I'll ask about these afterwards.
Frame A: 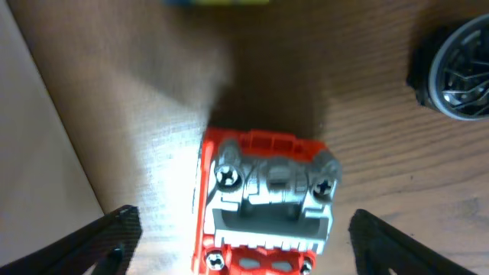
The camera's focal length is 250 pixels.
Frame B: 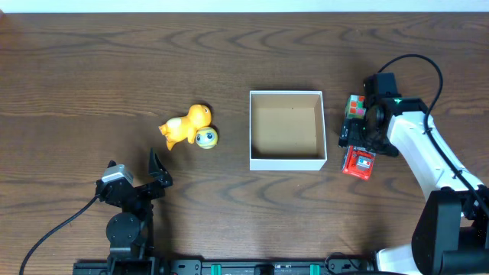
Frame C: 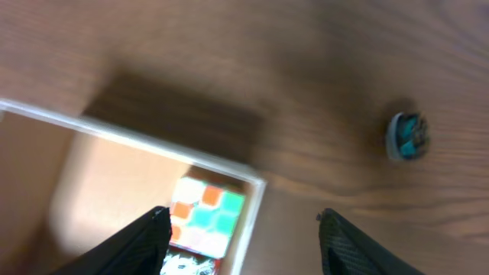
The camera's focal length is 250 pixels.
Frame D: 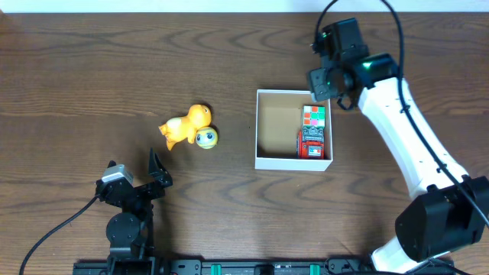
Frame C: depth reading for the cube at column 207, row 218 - 8.4 inches
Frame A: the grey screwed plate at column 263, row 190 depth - 3.9 inches
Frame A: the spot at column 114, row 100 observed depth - 5.6 inches
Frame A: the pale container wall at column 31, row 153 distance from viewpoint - 4.7 inches
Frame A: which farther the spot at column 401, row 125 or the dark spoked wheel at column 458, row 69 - the spot at column 401, row 125
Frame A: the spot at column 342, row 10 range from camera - 5.2 inches
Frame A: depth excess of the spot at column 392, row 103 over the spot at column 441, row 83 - 1.0 inches
